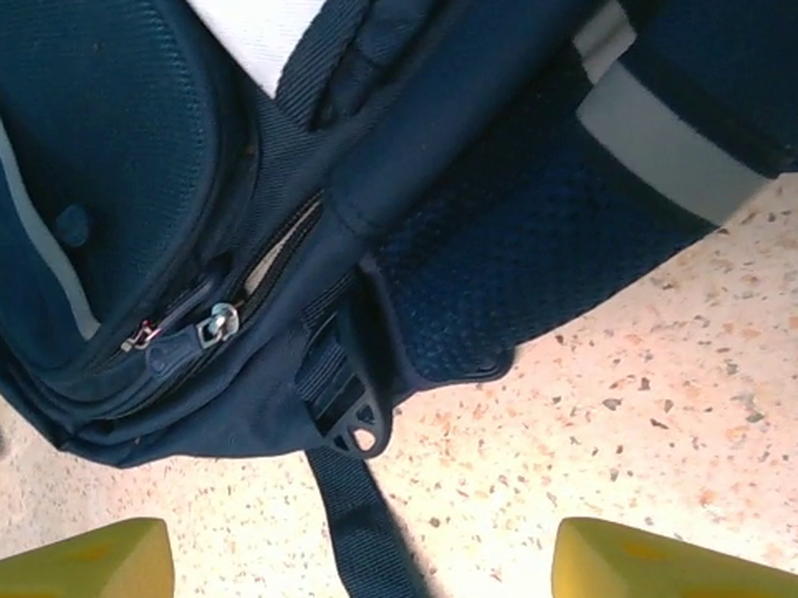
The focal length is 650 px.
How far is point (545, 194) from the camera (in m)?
0.120
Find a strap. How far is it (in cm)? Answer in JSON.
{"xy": [383, 585], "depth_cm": 21.0}
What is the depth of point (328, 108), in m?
0.158
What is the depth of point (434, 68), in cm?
13.6
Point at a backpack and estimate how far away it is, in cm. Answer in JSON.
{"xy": [68, 154], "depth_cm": 21.4}
